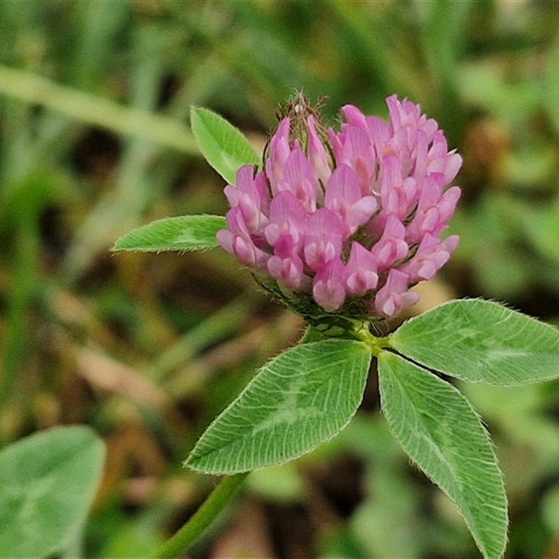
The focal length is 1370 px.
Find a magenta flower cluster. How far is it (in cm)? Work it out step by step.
Location: (347, 208)
Endpoints: (221, 246), (456, 172)
Size in the image = √((456 - 221)² + (246 - 172)²) = 246 px
Real size ≈ 2.7 cm
Distance from the camera = focal length × real size / size in the image = 1370 × 2.7 / 246 = 15.0 cm
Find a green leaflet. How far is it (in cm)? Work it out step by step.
Location: (287, 408)
Endpoints: (198, 469), (369, 351)
Size in the image = √((369 - 198)² + (469 - 351)²) = 208 px
Real size ≈ 2.3 cm
Distance from the camera = focal length × real size / size in the image = 1370 × 2.3 / 208 = 15.1 cm
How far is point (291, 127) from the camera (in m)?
0.154
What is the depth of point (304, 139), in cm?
15.3
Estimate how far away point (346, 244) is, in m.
0.152
